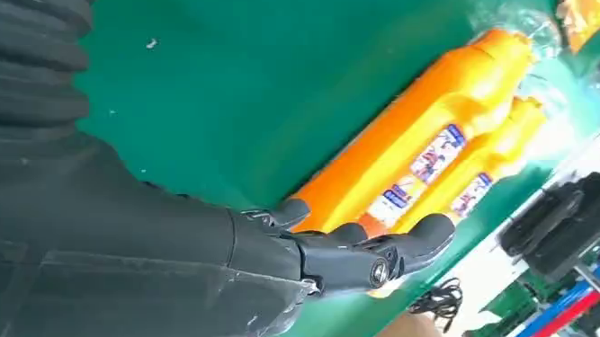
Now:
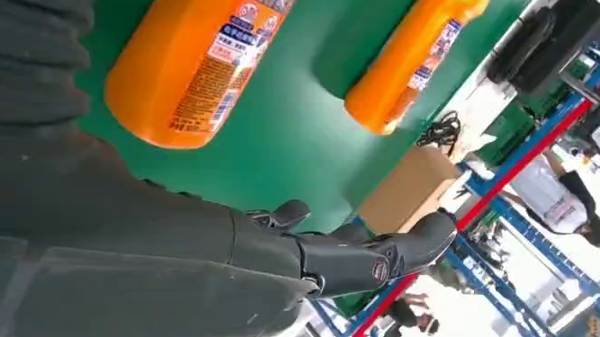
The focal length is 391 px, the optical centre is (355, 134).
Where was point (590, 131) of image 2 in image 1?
[594, 326]
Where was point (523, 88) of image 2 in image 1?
[539, 265]
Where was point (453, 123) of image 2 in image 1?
[454, 292]
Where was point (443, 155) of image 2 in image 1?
[435, 328]
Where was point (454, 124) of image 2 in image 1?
[455, 293]
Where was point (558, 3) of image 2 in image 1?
[582, 181]
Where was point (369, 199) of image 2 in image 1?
out of view
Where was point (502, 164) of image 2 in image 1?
out of view
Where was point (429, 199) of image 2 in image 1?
out of view
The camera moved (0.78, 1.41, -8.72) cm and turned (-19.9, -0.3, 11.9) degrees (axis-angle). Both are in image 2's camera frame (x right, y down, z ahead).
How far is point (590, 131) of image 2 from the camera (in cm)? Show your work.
Match in image 1: (594, 326)
Lens distortion: small
Without the rotation = (594, 326) rotated by (19.9, 0.3, -11.9) degrees = (596, 130)
Disparity in x = 596 - 590 = 6 px, too small to triangulate
Depth ≈ 342.7 cm
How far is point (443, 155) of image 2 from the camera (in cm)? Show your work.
Match in image 1: (435, 328)
Lens distortion: small
Without the rotation = (435, 328) rotated by (19.9, 0.3, -11.9) degrees = (451, 161)
Disparity in x = 451 - 443 = 8 px, too small to triangulate
Depth ≈ 94.2 cm
